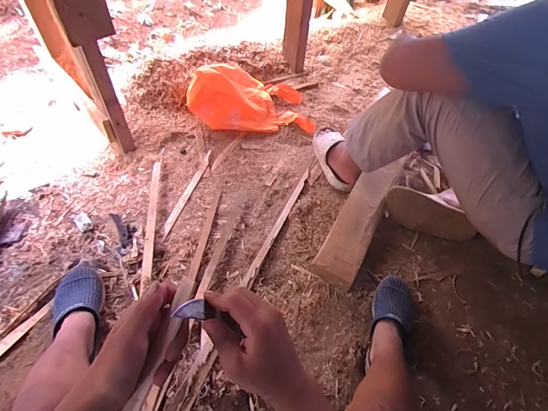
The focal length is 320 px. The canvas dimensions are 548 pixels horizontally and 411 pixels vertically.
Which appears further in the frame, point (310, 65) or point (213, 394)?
point (310, 65)

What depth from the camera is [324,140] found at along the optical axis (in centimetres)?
118.3

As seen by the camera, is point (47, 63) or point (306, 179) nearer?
point (306, 179)

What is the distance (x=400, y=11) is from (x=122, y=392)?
2.17 m

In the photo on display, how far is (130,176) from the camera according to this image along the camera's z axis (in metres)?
1.16

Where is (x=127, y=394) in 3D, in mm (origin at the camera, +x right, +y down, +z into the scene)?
(-137, 179, 318)

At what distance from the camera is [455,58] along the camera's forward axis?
0.61m

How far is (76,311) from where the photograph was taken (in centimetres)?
76.5

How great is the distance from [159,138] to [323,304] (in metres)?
0.84

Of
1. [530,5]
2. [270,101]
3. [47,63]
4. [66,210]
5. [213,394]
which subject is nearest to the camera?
[530,5]

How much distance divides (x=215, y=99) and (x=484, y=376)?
1.20 meters

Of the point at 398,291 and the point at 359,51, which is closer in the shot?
the point at 398,291

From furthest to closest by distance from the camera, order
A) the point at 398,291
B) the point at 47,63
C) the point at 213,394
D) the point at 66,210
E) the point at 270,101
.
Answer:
the point at 47,63
the point at 270,101
the point at 66,210
the point at 398,291
the point at 213,394

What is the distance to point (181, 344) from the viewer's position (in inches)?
13.37

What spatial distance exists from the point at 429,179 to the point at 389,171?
17.3cm

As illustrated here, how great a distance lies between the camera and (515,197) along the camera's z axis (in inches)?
26.01

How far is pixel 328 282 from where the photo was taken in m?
0.90

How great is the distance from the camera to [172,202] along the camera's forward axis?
108.1 cm

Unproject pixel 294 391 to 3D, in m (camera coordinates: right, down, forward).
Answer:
(0.022, 0.192, 0.334)

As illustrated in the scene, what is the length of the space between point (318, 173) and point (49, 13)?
1106 millimetres

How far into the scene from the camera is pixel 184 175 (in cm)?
116.8

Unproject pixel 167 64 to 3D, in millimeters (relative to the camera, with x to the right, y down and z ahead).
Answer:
(-411, -553, 1306)

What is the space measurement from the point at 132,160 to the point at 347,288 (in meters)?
0.87
